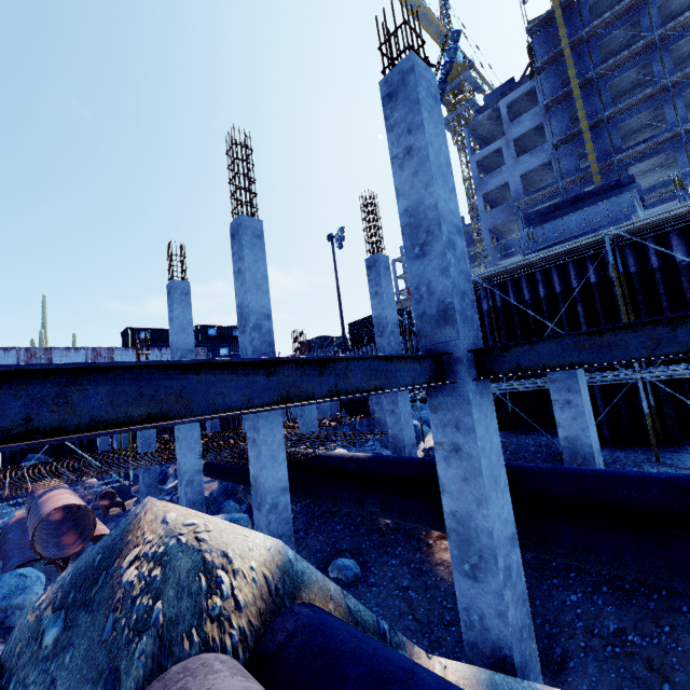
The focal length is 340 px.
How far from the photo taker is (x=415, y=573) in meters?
7.93

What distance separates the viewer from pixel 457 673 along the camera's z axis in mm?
3438

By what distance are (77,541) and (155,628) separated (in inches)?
356

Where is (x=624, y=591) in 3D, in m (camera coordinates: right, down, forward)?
(4.29, 3.78, 5.29)

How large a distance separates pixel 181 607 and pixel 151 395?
7.02 feet

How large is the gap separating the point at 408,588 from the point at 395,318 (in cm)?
751

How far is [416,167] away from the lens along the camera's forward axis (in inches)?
183

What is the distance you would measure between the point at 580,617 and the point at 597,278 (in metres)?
9.54

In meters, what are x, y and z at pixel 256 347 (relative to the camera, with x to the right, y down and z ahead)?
(-2.04, 0.06, 7.91)

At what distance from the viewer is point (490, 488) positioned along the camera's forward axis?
4.04 m

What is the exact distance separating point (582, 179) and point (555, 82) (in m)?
10.4

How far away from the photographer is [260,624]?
3168mm

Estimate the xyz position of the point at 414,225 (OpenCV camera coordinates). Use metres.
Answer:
(0.94, -1.61, 4.67)

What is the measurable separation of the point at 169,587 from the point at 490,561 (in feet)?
10.9

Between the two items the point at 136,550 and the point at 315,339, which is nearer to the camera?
the point at 136,550

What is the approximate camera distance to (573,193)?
31828 mm

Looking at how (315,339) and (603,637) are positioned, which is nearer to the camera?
(603,637)

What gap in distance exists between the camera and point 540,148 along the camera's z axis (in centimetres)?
3375

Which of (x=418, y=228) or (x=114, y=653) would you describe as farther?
(x=418, y=228)

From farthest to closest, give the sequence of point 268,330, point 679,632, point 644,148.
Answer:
point 644,148
point 268,330
point 679,632

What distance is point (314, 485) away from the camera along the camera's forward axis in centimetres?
952

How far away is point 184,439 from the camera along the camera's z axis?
11.2 meters

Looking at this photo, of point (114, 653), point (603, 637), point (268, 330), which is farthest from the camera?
point (268, 330)
